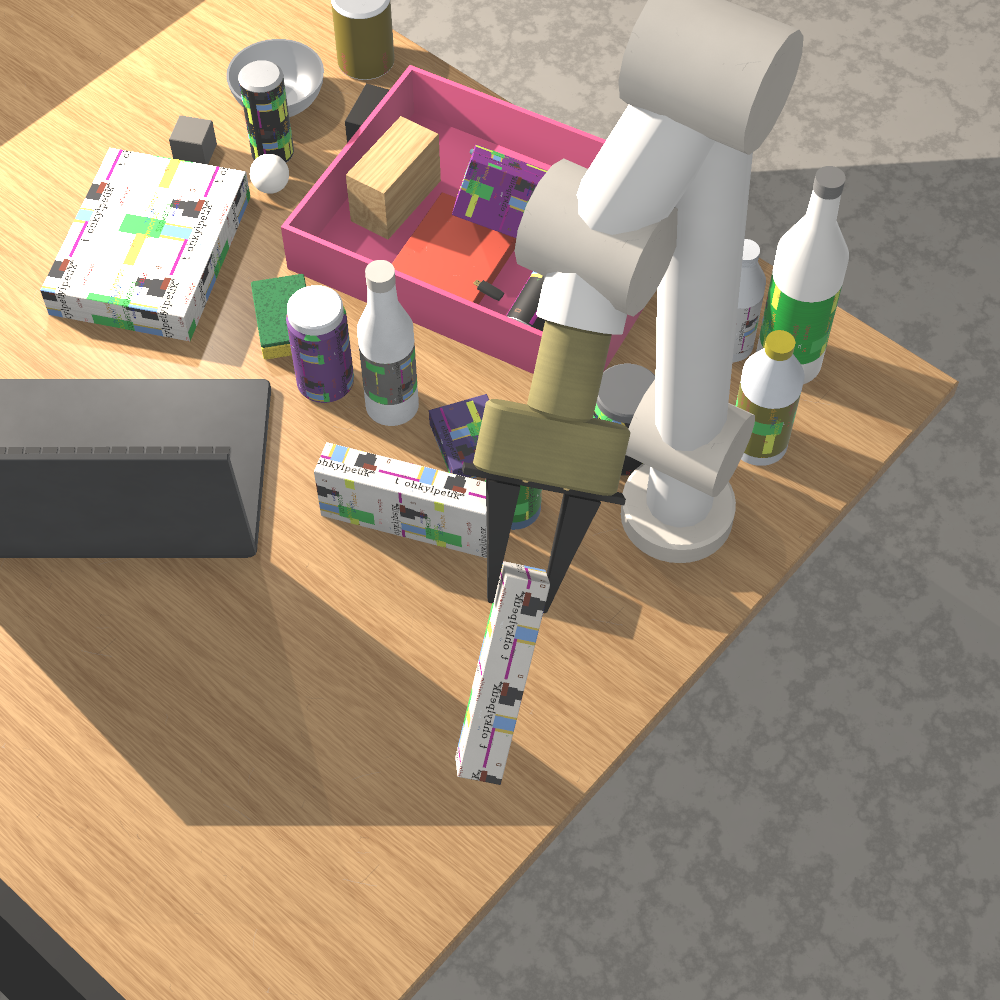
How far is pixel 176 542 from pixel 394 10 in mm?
2079

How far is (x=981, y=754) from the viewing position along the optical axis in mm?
2679

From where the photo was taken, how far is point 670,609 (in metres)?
1.80

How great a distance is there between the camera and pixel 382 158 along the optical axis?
6.675ft

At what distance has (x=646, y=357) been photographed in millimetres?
1981

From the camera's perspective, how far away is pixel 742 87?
1.18 m

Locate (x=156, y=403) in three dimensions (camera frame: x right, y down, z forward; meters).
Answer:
(-0.385, -0.108, 1.932)

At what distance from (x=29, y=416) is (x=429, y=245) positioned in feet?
1.65

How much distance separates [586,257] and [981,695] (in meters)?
1.65

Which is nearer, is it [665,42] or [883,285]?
[665,42]

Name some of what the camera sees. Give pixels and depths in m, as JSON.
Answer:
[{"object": "cube", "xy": [193, 140], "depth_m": 2.108}, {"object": "bottle", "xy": [771, 397], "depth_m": 1.794}]

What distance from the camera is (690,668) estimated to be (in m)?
1.77

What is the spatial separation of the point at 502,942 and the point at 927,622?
2.861ft

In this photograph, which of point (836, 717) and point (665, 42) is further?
point (836, 717)

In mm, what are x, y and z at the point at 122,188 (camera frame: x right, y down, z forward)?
(-451, -372, 2061)

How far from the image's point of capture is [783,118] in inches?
134.48

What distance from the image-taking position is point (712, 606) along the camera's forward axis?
1805 millimetres
